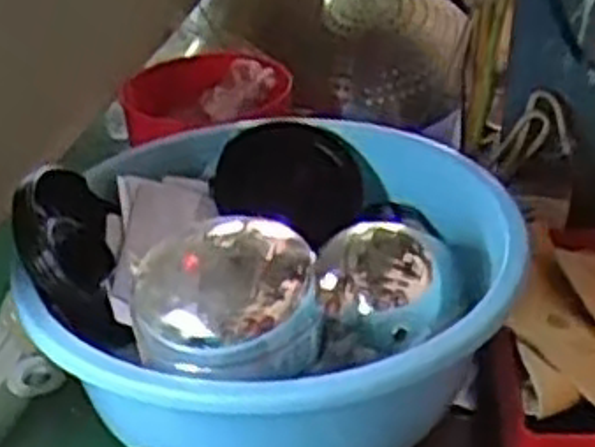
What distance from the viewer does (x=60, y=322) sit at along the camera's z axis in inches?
27.75

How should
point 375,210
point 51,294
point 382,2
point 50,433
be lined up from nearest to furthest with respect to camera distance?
point 51,294 < point 50,433 < point 375,210 < point 382,2

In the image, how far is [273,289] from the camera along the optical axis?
685 mm

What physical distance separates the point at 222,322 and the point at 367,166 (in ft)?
1.16

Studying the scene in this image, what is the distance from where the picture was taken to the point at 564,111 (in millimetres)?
1198

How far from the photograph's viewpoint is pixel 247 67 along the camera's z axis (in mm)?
1299

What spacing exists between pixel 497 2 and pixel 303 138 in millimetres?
432

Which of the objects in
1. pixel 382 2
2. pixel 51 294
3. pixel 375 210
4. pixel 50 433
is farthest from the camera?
pixel 382 2

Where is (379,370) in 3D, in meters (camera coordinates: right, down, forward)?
(0.051, 0.091, 0.637)

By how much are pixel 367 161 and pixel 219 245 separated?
29.1 cm

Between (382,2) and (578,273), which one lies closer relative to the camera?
(578,273)

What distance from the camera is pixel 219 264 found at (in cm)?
66.6

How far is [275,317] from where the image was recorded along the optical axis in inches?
26.88

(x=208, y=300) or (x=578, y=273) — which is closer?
(x=208, y=300)

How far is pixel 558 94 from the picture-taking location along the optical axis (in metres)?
1.15

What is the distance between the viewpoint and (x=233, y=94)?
48.48 inches

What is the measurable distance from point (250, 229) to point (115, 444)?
20.1 cm

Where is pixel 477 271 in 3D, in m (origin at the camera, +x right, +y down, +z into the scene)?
(0.151, 0.041, 0.869)

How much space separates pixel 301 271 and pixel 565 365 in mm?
300

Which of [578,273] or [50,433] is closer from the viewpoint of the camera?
[50,433]

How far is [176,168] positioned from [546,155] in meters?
0.43

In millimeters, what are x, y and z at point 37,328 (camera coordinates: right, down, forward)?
(-178, 72, 700)

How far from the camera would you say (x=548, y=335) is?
0.90 metres
